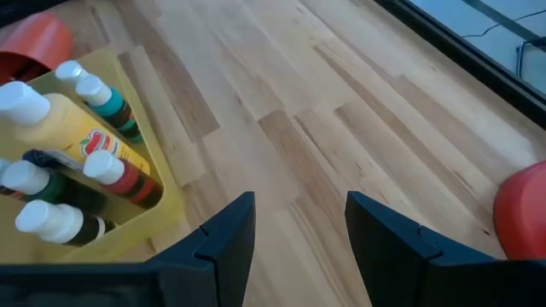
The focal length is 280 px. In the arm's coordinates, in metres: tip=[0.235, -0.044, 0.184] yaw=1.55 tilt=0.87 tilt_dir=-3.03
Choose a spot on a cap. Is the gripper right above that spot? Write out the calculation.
Cap: at (26, 106)
Spot straight below the gripper: (319, 262)
Error right in the image ≈ -0.206 m
Error up in the image ≈ 0.092 m
Image right, in the arm's axes = (cos(yaw), sin(yaw)) = (cos(1.55), sin(1.55)) = (0.021, 1.000)
Image up, in the arm's axes = (-sin(yaw), cos(yaw)) = (-1.000, 0.021)
Move = error right × image right + error up × image up = -0.206 × (0.021, 1.000) + 0.092 × (-1.000, 0.021) = (-0.096, -0.204) m
New position = tip + move = (0.235, -0.044) + (-0.096, -0.204) = (0.139, -0.248) m
Distance to move = √((-0.096)² + (-0.204)²) = 0.225 m
Lined up (within 0.02 m)? 0.225 ≥ 0.02, so no
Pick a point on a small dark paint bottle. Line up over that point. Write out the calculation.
Small dark paint bottle: at (116, 174)
Spot straight below the gripper: (319, 262)
Error right in the image ≈ -0.178 m
Error up in the image ≈ 0.067 m
Image right, in the arm's axes = (cos(yaw), sin(yaw)) = (cos(1.55), sin(1.55)) = (0.021, 1.000)
Image up, in the arm's axes = (-sin(yaw), cos(yaw)) = (-1.000, 0.021)
Move = error right × image right + error up × image up = -0.178 × (0.021, 1.000) + 0.067 × (-1.000, 0.021) = (-0.071, -0.177) m
New position = tip + move = (0.235, -0.044) + (-0.071, -0.177) = (0.164, -0.221) m
Distance to move = √((-0.071)² + (-0.177)²) = 0.191 m
Lined up already (within 0.02 m)? 0.191 ≥ 0.02, so no
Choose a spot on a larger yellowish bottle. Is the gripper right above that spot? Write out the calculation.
Larger yellowish bottle: at (55, 127)
Spot straight below the gripper: (319, 262)
Error right in the image ≈ -0.203 m
Error up in the image ≈ 0.088 m
Image right, in the arm's axes = (cos(yaw), sin(yaw)) = (cos(1.55), sin(1.55)) = (0.021, 1.000)
Image up, in the arm's axes = (-sin(yaw), cos(yaw)) = (-1.000, 0.021)
Move = error right × image right + error up × image up = -0.203 × (0.021, 1.000) + 0.088 × (-1.000, 0.021) = (-0.092, -0.201) m
New position = tip + move = (0.235, -0.044) + (-0.092, -0.201) = (0.143, -0.245) m
Distance to move = √((-0.092)² + (-0.201)²) = 0.221 m
Lined up (within 0.02 m)? 0.221 ≥ 0.02, so no
